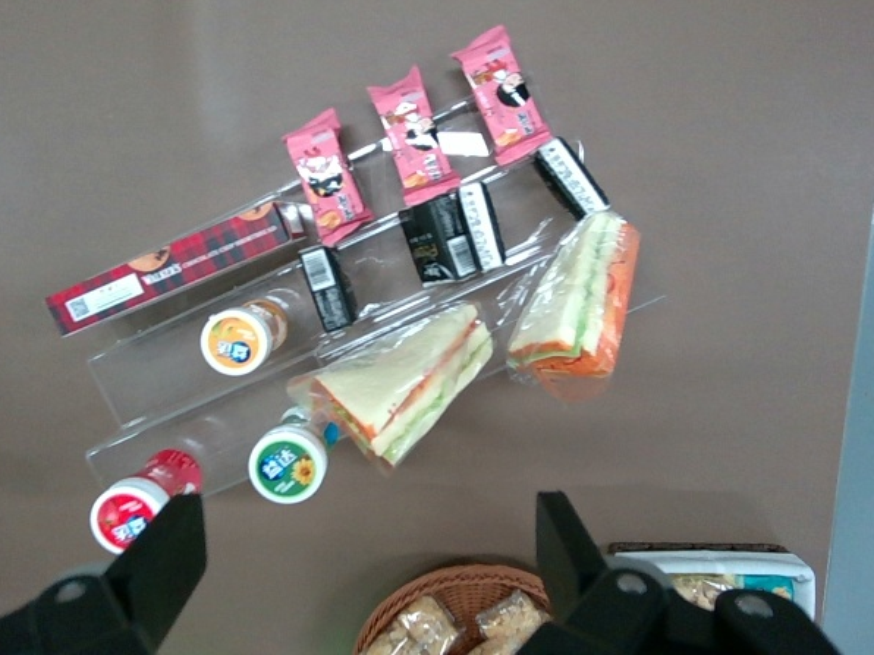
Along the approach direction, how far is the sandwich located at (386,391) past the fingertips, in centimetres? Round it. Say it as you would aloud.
Twenty-three centimetres
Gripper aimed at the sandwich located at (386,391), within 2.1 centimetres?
No
